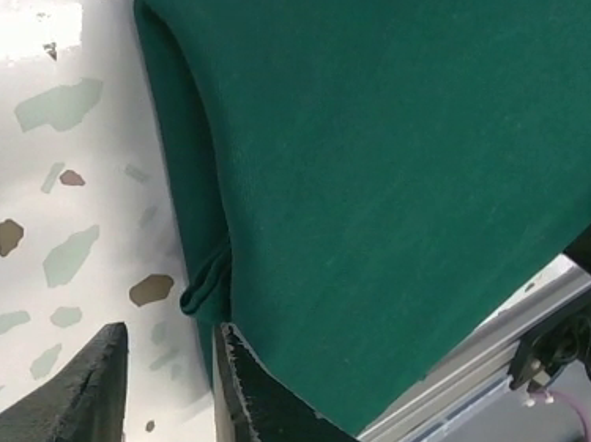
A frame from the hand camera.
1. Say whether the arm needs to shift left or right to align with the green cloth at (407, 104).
right
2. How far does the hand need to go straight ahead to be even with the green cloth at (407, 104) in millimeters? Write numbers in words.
seventy-nine millimetres
